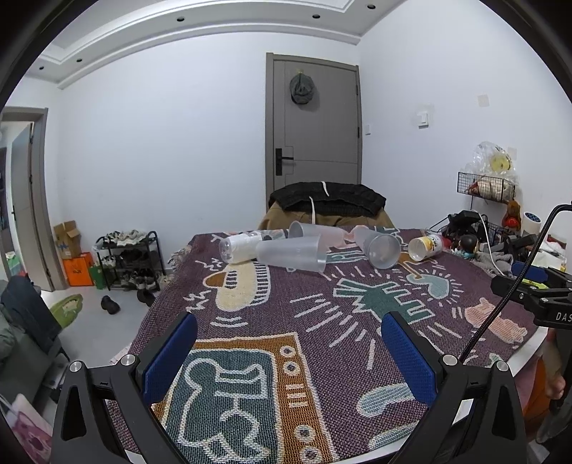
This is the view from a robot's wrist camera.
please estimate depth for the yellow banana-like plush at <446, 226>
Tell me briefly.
This image doesn't seem to have a yellow banana-like plush in it.
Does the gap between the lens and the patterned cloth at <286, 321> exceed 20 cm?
yes
